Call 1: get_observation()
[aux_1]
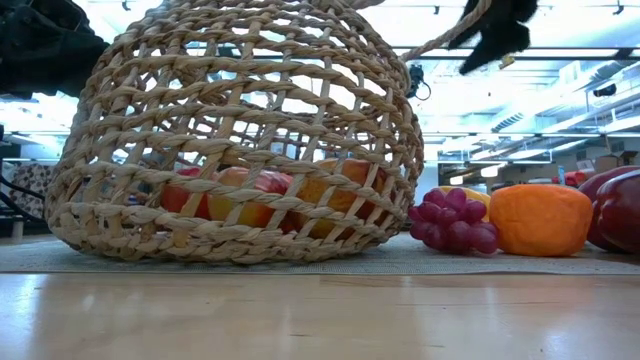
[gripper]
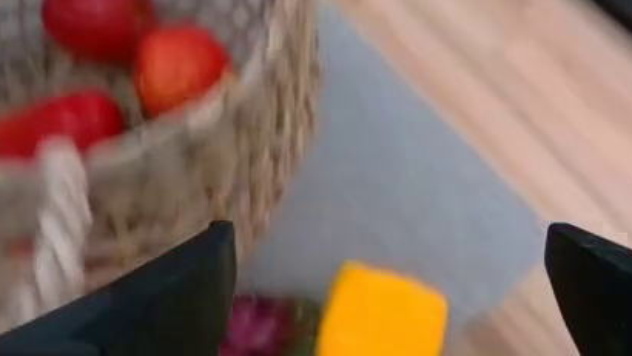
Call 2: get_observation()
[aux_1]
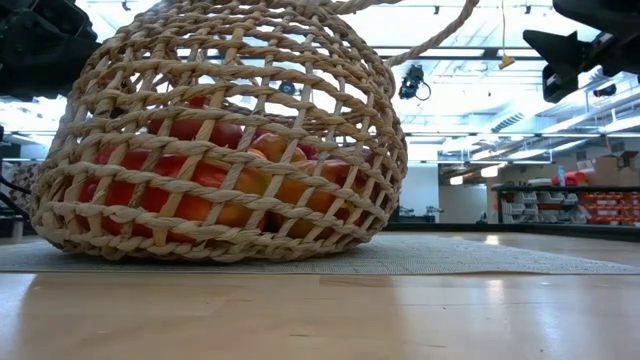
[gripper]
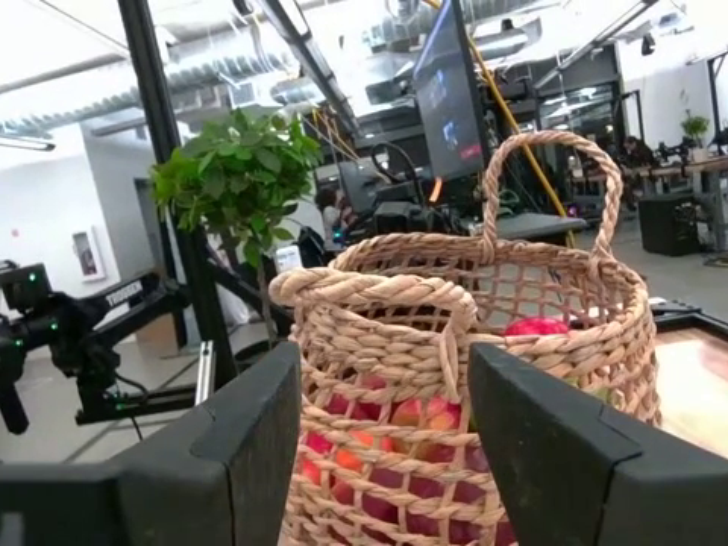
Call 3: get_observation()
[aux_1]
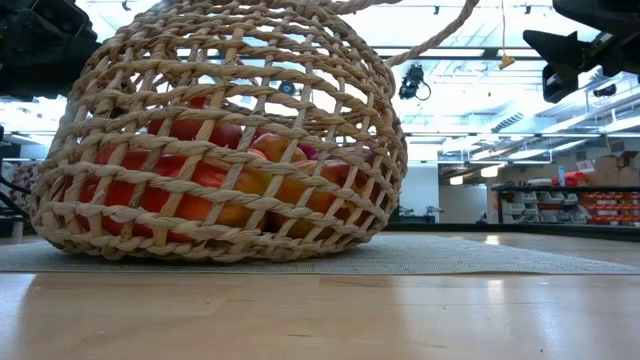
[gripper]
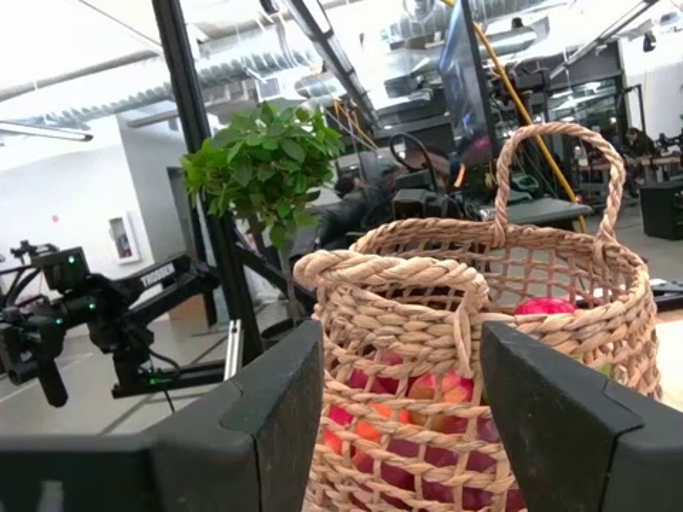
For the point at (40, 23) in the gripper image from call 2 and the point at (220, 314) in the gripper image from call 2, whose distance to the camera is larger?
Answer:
Comparing the point at (40, 23) in the gripper image from call 2 with the point at (220, 314) in the gripper image from call 2, the object at greater depth is the point at (40, 23) in the gripper image from call 2.
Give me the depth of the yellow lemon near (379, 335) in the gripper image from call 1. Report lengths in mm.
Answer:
From the lens, the yellow lemon near (379, 335) in the gripper image from call 1 is about 266 mm away.
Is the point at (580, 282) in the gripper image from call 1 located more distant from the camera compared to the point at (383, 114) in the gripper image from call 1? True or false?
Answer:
False
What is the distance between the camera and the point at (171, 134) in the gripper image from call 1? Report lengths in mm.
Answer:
The photo places the point at (171, 134) in the gripper image from call 1 at a depth of 186 mm.
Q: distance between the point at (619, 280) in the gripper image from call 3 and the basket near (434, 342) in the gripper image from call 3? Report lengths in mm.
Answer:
From the point at (619, 280) in the gripper image from call 3 to the basket near (434, 342) in the gripper image from call 3 it is 247 mm.
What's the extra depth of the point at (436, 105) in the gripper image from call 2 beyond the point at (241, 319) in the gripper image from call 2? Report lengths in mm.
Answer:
Depth-wise, the point at (436, 105) in the gripper image from call 2 exceeds the point at (241, 319) in the gripper image from call 2 by 539 mm.
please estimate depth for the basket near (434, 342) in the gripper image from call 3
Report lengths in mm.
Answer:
Along the camera's viewing axis, the basket near (434, 342) in the gripper image from call 3 is 222 mm out.
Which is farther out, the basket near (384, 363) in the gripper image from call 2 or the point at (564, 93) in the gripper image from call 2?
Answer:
Between the point at (564, 93) in the gripper image from call 2 and the basket near (384, 363) in the gripper image from call 2, the one that lies farther from the camera is the point at (564, 93) in the gripper image from call 2.
